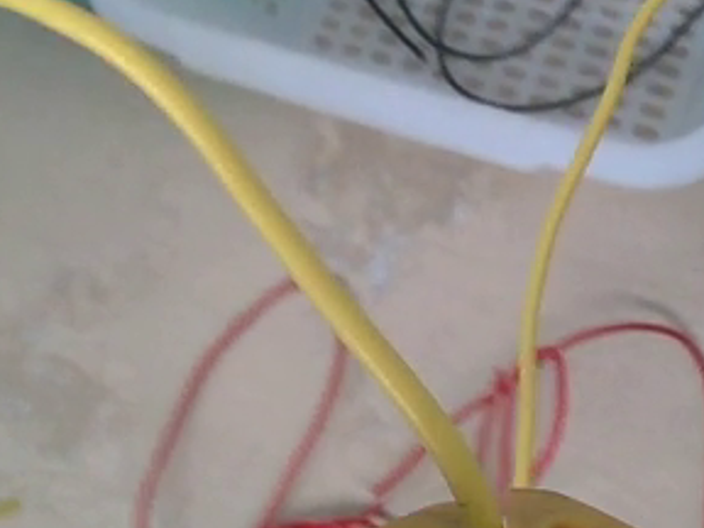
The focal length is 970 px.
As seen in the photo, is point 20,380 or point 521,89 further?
point 20,380

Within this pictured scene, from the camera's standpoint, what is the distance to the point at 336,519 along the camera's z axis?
404 millimetres

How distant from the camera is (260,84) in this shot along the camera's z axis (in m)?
0.342

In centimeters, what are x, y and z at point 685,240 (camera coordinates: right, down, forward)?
(13.4, -0.9, 37.5)

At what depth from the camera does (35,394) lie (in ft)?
1.550

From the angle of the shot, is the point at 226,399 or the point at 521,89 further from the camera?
the point at 226,399

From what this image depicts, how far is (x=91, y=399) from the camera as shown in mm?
461

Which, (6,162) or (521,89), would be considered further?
(6,162)

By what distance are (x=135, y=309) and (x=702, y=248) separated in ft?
0.841

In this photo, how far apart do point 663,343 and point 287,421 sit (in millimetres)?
162

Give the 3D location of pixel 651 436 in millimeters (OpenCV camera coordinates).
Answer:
(115, 67, 364)

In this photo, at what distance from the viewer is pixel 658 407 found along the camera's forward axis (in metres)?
0.365

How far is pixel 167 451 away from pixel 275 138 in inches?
5.80

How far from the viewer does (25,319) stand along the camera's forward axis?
0.485 m

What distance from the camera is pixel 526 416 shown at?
1.237 feet

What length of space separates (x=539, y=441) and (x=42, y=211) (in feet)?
0.886

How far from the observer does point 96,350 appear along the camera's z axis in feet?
1.529

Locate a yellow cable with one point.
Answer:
(341, 316)
